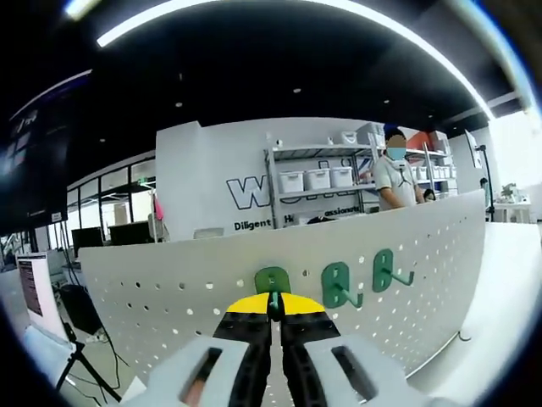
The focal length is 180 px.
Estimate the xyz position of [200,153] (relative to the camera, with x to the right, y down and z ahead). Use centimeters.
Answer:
(-110.4, -85.9, 248.4)

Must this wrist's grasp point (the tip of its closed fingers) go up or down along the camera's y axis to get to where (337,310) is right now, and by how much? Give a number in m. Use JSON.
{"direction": "down", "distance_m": 0.042}

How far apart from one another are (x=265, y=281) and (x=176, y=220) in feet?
8.62

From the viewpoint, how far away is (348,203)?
2.90 m

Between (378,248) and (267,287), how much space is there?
0.343 ft

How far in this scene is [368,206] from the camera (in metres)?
2.94

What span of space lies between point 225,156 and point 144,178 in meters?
1.80

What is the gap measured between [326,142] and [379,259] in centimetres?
294.1

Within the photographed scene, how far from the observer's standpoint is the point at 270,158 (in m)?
2.04

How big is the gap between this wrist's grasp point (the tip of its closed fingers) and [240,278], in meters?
0.02

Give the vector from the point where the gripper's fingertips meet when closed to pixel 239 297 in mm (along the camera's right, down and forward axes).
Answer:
(-24, 20, 6)

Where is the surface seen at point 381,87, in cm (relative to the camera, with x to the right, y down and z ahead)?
(172.5, -192.8, 195.7)

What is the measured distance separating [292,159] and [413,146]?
2.80 m

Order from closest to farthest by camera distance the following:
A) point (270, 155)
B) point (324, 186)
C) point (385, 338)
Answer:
point (385, 338), point (270, 155), point (324, 186)

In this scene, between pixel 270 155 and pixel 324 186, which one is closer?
pixel 270 155

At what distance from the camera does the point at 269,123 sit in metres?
2.62

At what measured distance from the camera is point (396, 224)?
0.14 meters

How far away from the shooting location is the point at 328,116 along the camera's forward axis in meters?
2.73

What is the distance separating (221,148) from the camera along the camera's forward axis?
2.54 metres

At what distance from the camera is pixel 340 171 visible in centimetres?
224.4

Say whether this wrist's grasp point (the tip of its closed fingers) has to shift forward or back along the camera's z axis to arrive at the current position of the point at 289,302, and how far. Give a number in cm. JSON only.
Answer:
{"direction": "back", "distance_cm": 3.4}

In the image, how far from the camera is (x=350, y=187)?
7.454 feet

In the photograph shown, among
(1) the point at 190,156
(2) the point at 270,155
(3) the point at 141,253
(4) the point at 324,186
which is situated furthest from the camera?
(1) the point at 190,156

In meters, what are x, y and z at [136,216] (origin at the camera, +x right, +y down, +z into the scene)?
(-2.653, 0.139, 2.766)

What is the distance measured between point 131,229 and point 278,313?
3576mm

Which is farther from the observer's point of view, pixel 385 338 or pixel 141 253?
pixel 385 338
